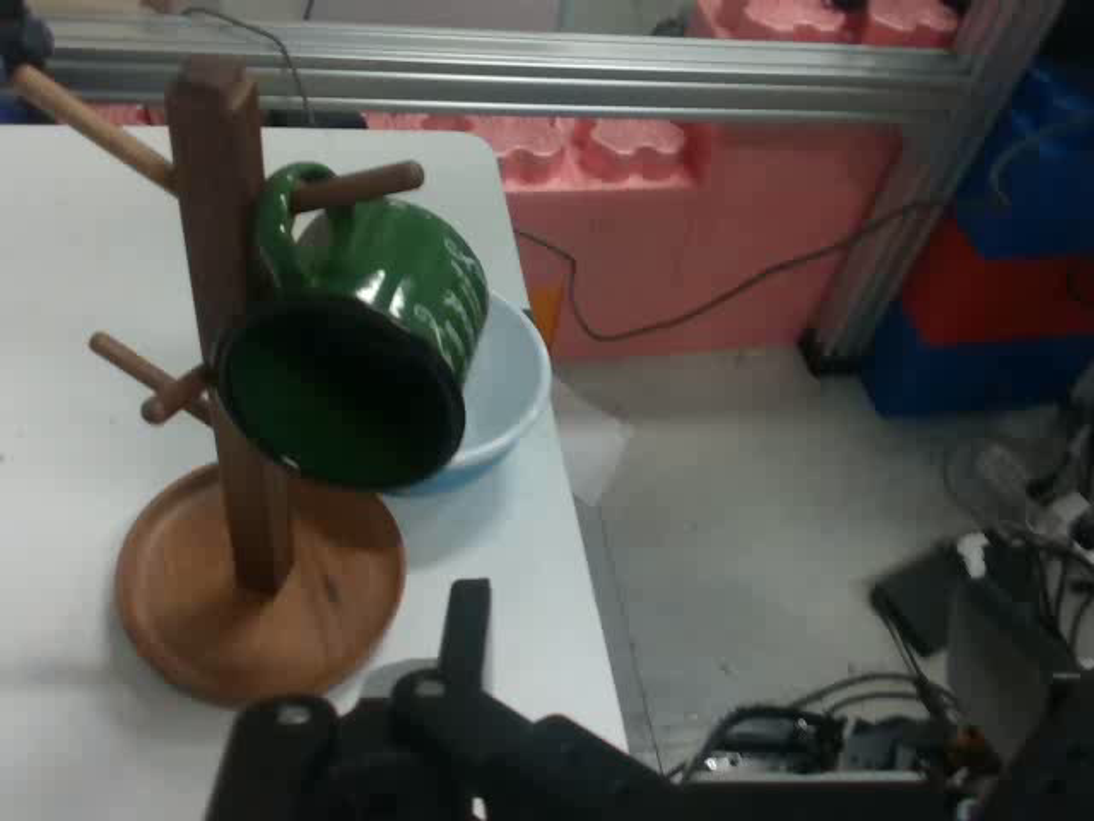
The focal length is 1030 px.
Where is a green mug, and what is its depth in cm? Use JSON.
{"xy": [339, 377], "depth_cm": 41.6}
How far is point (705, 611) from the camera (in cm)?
125.5
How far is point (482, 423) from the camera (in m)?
0.63
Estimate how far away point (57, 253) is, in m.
0.69
